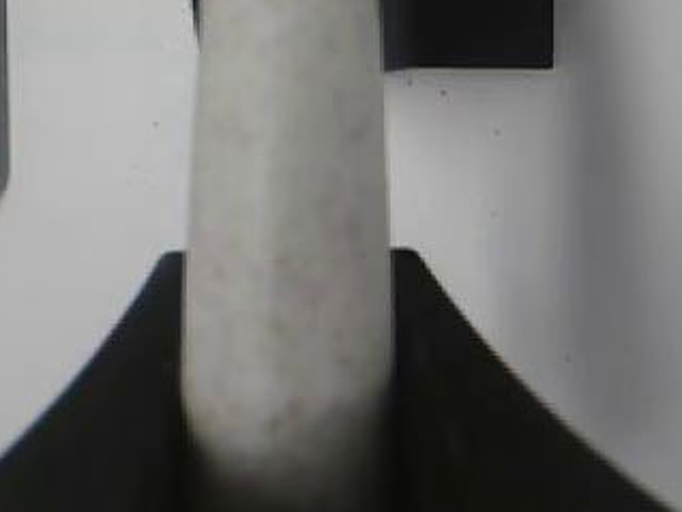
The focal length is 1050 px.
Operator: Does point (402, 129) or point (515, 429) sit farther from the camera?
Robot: point (402, 129)
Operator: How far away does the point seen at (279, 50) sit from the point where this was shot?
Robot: 3.7 in
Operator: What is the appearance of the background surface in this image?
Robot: The background is a plain, whitish-grey surface with a few scattered dark specks.
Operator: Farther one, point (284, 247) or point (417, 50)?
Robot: point (417, 50)
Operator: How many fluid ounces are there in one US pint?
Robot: One US pint contains 16 US fluid ounces.
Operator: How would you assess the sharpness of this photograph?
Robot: The photograph is rather blurry, particularly toward the bottom.
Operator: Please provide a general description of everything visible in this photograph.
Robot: A long, pale object with faint reddish-brown specks extends vertically through the middle of the view. Dark, angular shapes flank its lower end, and a black rectangular shape appears near the top. The background is a light surface with a few small dark specks.
